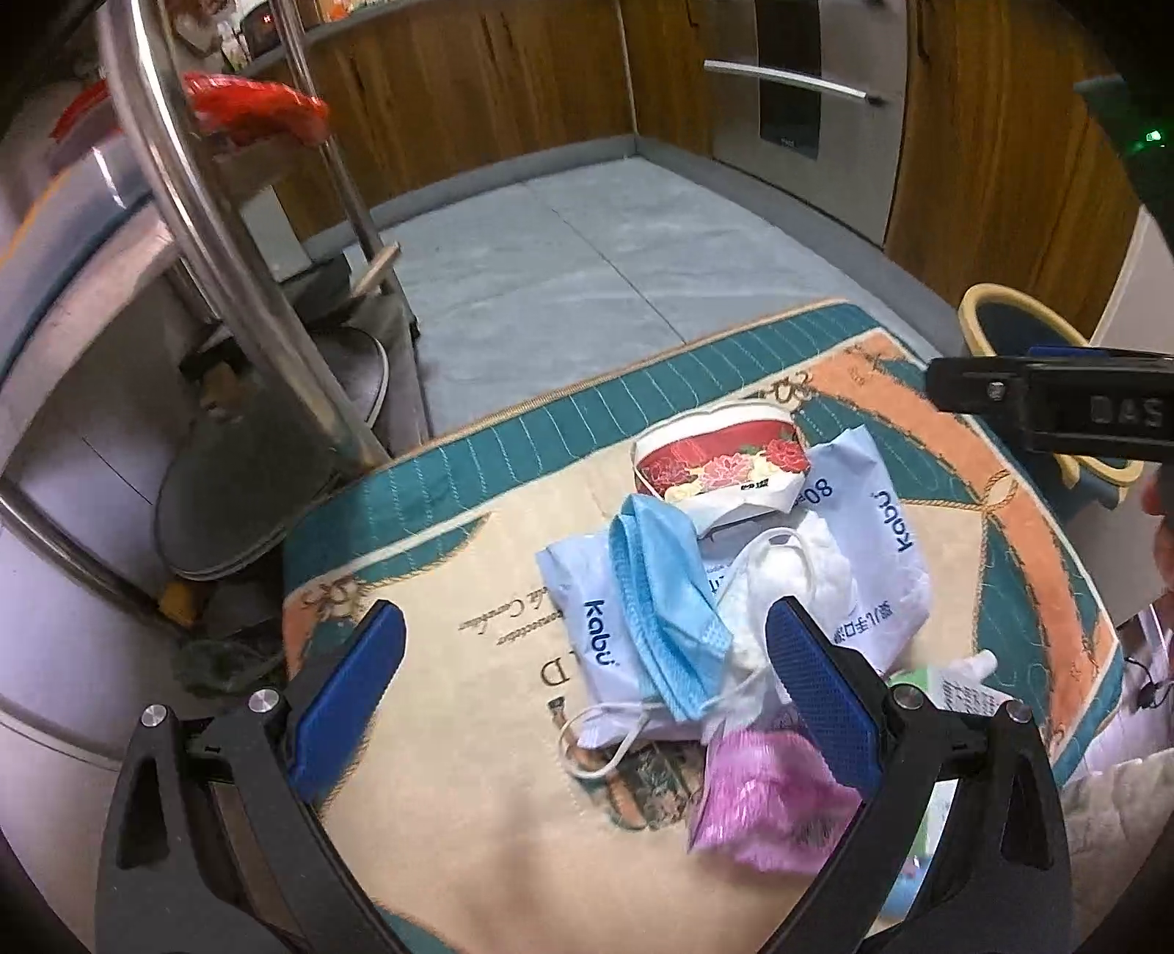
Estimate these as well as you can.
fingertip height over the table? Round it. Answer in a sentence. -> I'd estimate 4 inches.
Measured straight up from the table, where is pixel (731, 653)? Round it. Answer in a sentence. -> Its height is 2 inches.
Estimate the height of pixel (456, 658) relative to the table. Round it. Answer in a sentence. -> Its height is 0 inches.
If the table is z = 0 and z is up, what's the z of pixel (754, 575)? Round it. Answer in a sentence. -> It's 3 inches up.
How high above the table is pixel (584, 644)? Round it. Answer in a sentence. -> It's 1 inch up.
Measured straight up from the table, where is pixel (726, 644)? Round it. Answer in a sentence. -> It's 2 inches up.
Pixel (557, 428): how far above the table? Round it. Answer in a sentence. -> Its height is 0 inches.
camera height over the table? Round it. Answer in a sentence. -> The camera is at 9 inches.
